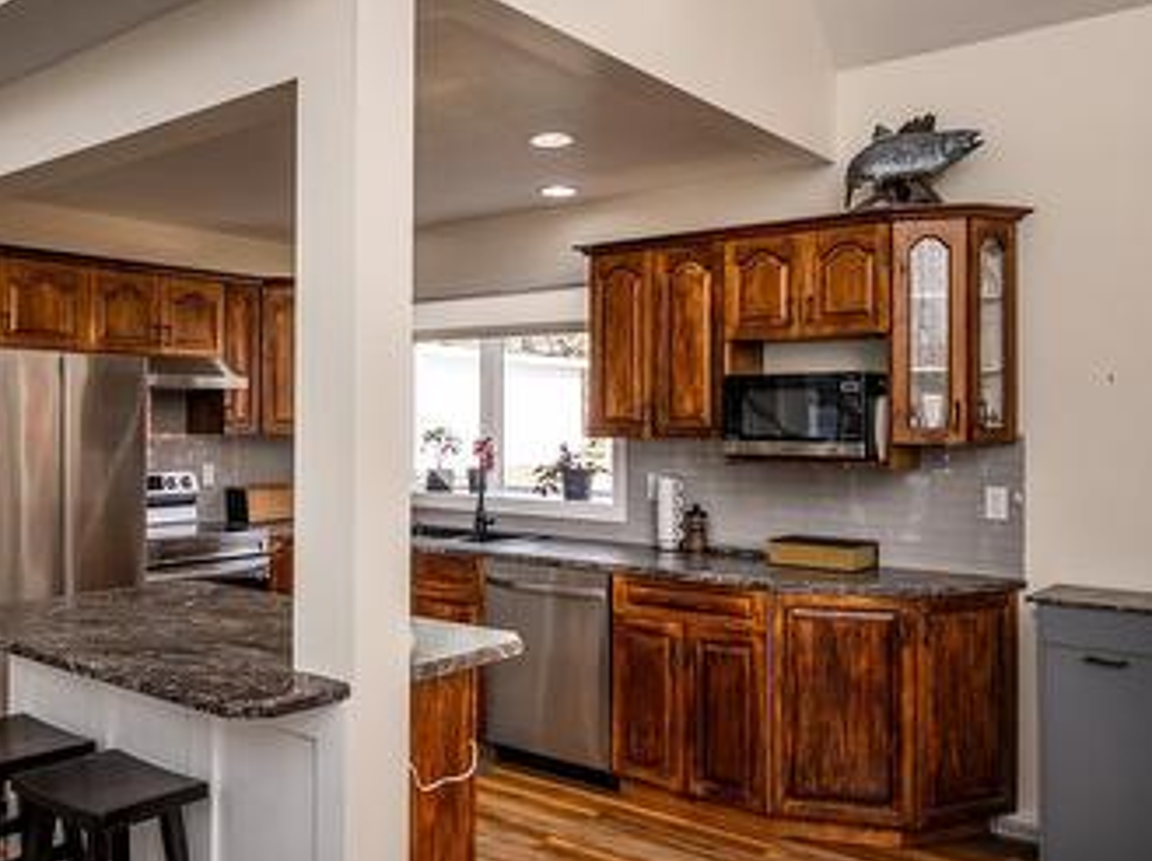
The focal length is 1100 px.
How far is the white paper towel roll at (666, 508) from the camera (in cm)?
471.7
